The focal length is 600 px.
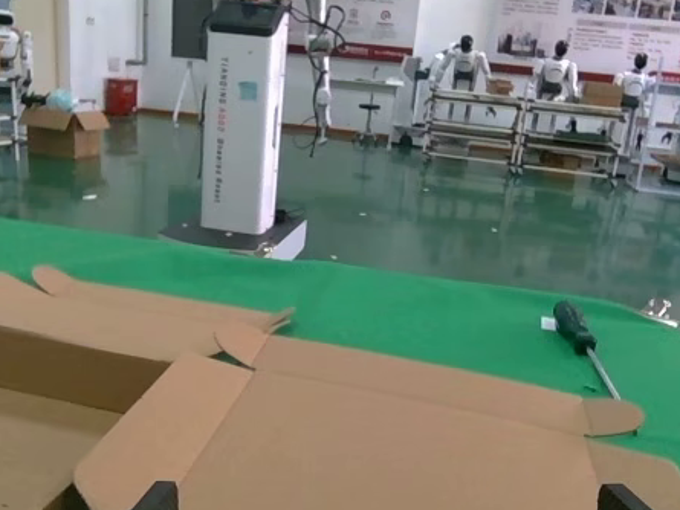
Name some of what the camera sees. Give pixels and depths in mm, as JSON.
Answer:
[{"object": "lid", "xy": [385, 460], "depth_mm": 350}]

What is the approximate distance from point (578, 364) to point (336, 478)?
37.0 centimetres

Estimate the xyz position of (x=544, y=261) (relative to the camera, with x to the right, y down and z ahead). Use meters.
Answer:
(1.268, 0.043, 3.699)

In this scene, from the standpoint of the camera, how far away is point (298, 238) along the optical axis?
2.843 m

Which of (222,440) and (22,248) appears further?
(22,248)

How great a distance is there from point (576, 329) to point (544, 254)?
11.015ft

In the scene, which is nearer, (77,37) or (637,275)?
(637,275)

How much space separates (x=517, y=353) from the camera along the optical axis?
2.035ft

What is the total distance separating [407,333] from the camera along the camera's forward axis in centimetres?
64.1

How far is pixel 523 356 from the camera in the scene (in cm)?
61.4

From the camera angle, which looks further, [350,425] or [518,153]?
[518,153]

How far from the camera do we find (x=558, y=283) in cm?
334.9

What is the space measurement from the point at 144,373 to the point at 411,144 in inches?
261.30

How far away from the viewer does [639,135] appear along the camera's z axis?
618.5 centimetres

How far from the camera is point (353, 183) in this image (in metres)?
5.120

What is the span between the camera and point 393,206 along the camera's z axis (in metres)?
4.555

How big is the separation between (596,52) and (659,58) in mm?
645

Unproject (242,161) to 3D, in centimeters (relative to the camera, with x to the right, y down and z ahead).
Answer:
(-41.5, -39.9, 254.6)
